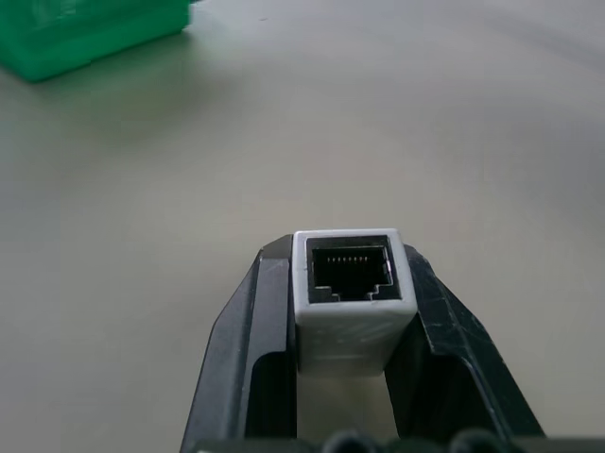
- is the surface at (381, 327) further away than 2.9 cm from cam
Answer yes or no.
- Yes.
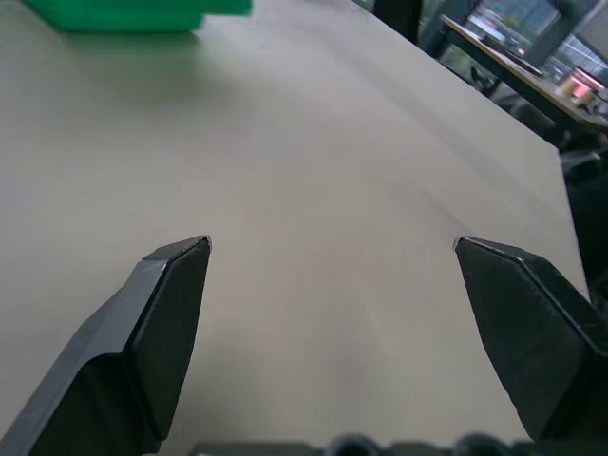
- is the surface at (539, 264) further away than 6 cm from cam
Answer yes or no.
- Yes.
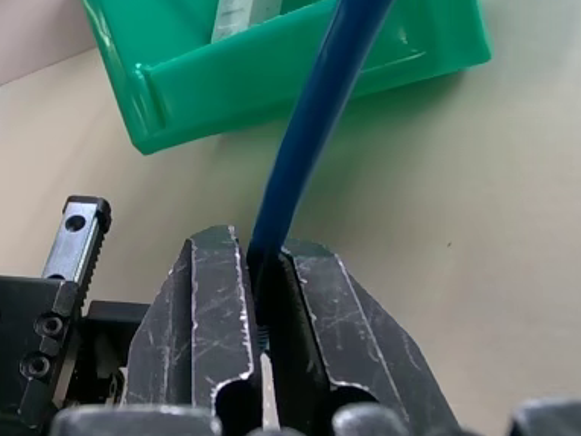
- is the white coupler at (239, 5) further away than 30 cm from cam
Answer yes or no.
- No.
